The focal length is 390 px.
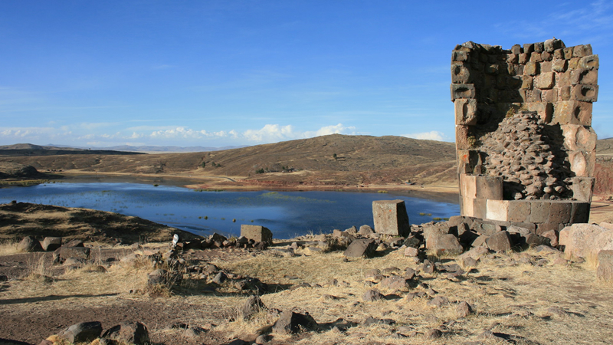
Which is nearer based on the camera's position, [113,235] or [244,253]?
[244,253]

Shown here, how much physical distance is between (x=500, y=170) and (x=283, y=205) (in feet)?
80.5

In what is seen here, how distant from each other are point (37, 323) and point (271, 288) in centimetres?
331

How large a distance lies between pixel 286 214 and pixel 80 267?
21066 mm

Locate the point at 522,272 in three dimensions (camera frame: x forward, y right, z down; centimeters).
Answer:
(616, 343, 159)

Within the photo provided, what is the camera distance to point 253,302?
15.8ft

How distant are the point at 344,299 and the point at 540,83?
28.3ft

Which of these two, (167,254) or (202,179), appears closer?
(167,254)

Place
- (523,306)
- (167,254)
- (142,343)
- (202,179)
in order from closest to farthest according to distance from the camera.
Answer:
1. (142,343)
2. (523,306)
3. (167,254)
4. (202,179)

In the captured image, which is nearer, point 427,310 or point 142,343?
point 142,343

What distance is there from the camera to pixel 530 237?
7.89 m

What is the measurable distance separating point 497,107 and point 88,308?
1051cm

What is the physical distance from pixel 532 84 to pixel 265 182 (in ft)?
141

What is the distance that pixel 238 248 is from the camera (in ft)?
33.4

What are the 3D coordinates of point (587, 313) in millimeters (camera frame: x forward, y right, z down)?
(4230, 3061, 1533)

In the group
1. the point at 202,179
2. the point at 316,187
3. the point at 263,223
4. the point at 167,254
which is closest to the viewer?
the point at 167,254

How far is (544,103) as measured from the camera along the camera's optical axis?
1020cm

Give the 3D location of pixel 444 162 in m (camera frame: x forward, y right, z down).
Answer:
(51.84, 18.37, -1.28)

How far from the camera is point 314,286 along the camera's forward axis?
6.36 meters

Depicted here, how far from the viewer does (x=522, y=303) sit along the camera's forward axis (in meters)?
4.75

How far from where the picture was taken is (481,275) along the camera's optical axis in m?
6.18

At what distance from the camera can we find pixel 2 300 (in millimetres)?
5469

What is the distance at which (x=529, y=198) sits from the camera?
9219 millimetres
